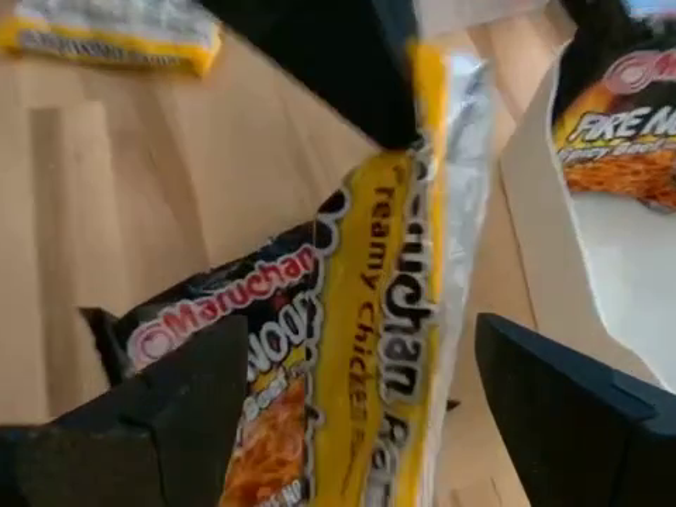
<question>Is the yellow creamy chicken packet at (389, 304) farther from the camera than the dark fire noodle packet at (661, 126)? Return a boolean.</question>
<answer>False</answer>
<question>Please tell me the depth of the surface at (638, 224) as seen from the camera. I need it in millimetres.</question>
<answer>299 mm.</answer>
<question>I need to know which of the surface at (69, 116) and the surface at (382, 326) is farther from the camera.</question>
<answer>The surface at (69, 116).</answer>
